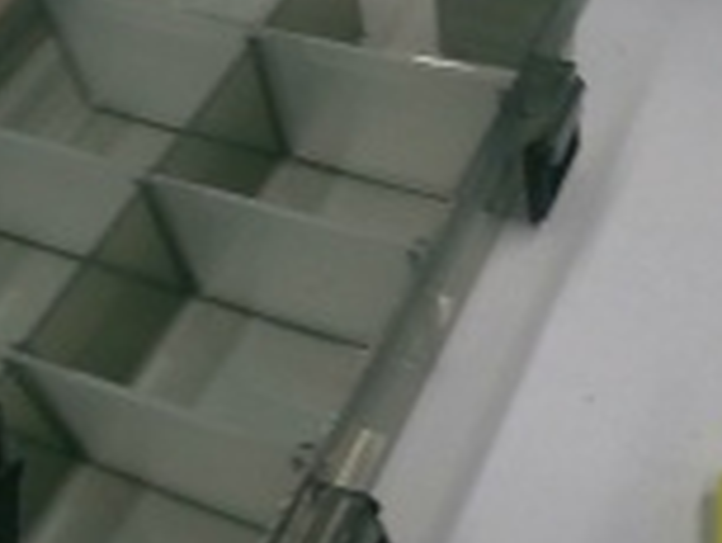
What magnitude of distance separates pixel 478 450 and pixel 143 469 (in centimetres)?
7.1

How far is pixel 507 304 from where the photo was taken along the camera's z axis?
0.24 m

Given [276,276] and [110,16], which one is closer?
[276,276]

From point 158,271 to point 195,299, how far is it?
0.058ft

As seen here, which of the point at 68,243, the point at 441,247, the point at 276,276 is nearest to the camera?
the point at 441,247

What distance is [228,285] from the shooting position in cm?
24.0

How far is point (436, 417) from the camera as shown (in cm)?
22.5

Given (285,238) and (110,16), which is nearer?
(285,238)

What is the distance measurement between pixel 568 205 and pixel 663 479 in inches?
3.09

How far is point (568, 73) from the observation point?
0.23m

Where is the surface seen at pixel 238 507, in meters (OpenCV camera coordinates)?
(-0.025, 0.048, 0.207)

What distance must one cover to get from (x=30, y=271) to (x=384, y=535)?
122 mm

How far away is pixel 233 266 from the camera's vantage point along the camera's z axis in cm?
23.3

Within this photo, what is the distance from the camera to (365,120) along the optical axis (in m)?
0.25

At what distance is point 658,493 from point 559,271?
0.06 metres

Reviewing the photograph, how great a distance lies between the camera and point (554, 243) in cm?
25.1

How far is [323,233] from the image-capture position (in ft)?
0.68

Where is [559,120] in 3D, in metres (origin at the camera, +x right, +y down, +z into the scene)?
(0.046, -0.034, 0.235)

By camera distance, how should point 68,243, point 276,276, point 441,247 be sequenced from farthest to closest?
point 68,243
point 276,276
point 441,247

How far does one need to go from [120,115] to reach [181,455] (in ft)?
0.43

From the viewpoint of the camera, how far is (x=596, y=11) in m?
0.30

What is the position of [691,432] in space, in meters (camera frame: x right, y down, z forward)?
(0.071, 0.034, 0.214)
